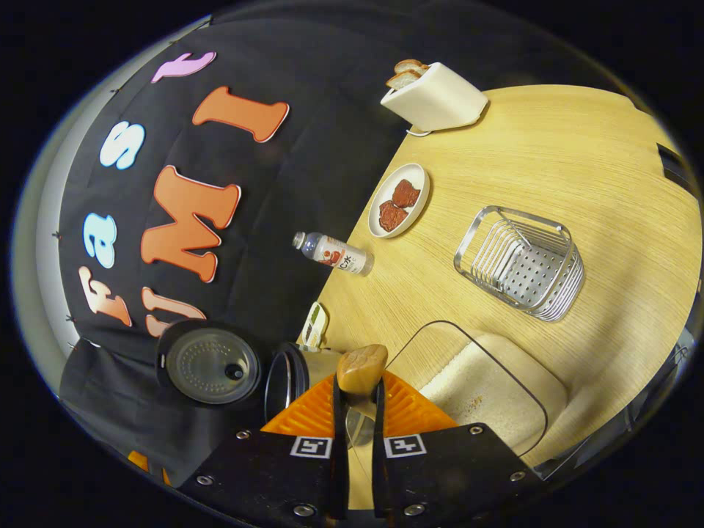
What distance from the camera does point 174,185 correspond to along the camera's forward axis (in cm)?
53.3

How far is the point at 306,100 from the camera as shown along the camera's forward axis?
0.537 metres

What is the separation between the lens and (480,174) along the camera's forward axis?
1.071ft

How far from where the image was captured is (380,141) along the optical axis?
66.3cm

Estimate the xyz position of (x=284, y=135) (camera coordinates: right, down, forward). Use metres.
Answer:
(-0.202, -0.436, 0.581)

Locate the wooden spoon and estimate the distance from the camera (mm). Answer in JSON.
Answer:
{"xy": [360, 367], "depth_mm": 100}

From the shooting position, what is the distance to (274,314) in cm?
85.7

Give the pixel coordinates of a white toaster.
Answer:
(433, 96)

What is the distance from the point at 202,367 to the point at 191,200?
54.4 centimetres

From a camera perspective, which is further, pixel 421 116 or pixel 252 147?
pixel 252 147

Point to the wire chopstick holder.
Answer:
(522, 263)

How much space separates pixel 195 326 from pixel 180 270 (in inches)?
17.46

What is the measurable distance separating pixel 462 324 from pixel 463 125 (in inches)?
17.09

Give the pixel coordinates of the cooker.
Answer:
(287,374)

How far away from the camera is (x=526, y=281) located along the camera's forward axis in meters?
0.209

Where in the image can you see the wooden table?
(567, 176)

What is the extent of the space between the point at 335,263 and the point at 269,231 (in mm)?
316

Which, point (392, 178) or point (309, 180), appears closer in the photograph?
point (392, 178)

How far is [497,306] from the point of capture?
243 millimetres

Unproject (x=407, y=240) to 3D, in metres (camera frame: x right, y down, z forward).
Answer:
(0.115, -0.056, 0.474)

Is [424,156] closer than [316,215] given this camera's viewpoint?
Yes

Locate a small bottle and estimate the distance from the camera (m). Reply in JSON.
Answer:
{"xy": [334, 254], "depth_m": 0.505}

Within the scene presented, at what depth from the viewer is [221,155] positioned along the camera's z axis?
550 millimetres
